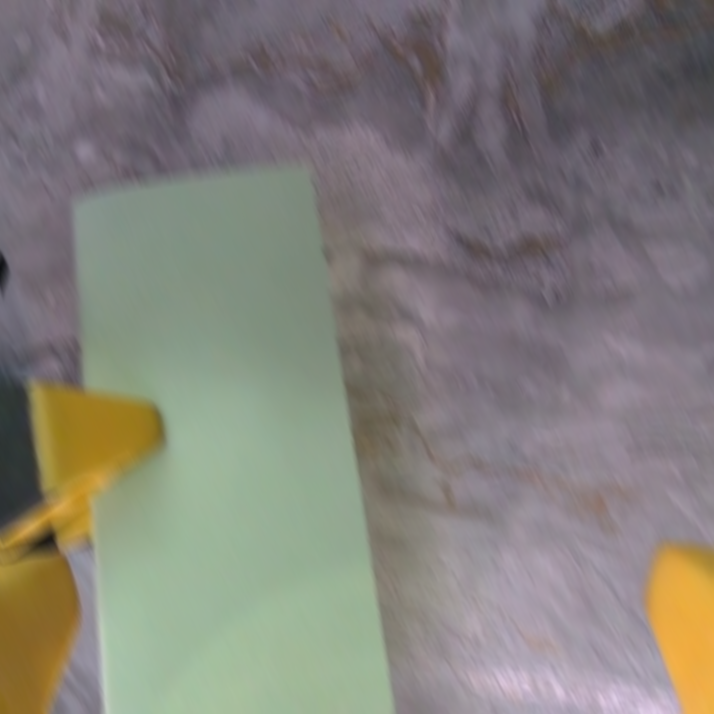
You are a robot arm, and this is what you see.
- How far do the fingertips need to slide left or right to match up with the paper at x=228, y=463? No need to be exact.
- left 4cm
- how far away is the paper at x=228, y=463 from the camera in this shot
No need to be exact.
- 19cm
